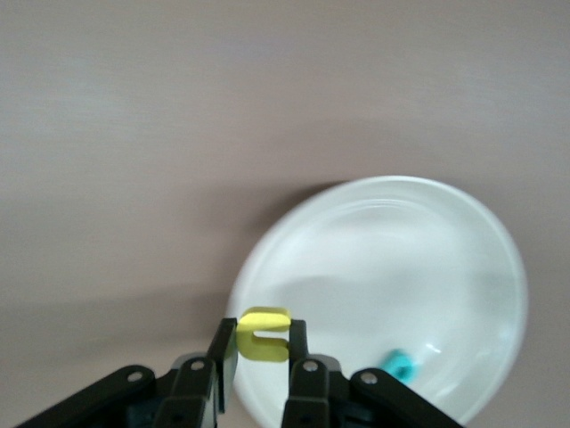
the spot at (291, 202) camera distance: 0.225 m.
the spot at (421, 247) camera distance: 0.237 m.
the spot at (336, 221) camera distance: 0.222 m.
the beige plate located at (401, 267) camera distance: 0.238 m.
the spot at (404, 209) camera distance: 0.225 m.
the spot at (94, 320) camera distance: 0.222 m.
